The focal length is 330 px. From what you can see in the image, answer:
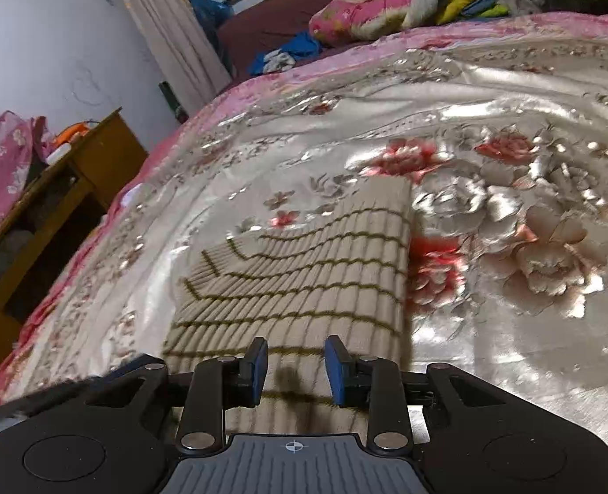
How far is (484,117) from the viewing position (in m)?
0.374

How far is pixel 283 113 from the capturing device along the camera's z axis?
668 millimetres

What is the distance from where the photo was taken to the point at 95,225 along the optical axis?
47.36 inches

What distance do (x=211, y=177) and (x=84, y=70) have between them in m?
1.838

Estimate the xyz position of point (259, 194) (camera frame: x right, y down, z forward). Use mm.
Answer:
(-62, -74, 458)

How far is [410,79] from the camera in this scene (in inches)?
21.16

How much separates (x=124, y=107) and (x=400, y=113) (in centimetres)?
205.8

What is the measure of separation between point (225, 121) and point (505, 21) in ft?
3.085

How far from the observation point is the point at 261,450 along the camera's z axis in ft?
0.172

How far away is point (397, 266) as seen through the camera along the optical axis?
225 millimetres

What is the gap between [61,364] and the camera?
404 mm

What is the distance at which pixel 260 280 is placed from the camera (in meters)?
0.254

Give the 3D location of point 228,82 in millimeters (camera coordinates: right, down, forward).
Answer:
(-513, -1141, 2036)

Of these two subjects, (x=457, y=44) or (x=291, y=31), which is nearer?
(x=457, y=44)

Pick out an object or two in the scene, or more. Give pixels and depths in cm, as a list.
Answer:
- garment (317, 269): 22.9 cm
- cabinet (52, 234): 98.7 cm

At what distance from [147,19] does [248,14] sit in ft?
2.340

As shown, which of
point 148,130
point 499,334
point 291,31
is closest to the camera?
point 499,334

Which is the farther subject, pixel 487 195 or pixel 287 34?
pixel 287 34
